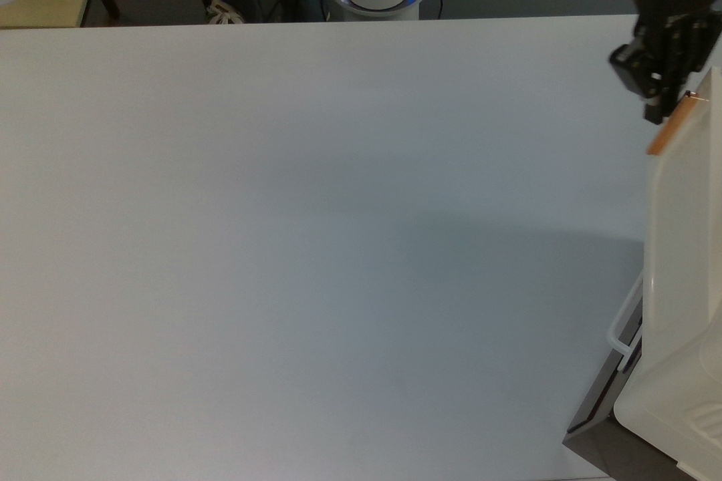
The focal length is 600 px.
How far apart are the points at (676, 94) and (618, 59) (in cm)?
9.4
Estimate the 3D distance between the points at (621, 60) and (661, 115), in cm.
9.4
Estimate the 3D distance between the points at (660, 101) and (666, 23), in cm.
8.4
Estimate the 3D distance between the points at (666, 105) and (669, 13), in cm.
12.4
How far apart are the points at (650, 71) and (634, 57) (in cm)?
6.0
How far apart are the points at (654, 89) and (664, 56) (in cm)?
3.8
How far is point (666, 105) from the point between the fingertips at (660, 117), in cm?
1.3
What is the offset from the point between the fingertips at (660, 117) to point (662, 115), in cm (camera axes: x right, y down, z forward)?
-0.5, 0.1, -1.8
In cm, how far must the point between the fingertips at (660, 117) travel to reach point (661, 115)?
2.0
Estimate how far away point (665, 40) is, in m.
0.547
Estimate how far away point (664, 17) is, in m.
0.531
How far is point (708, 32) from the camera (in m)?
0.579
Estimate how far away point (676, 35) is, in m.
0.540
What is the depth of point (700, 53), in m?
0.586
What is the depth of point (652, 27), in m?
0.532
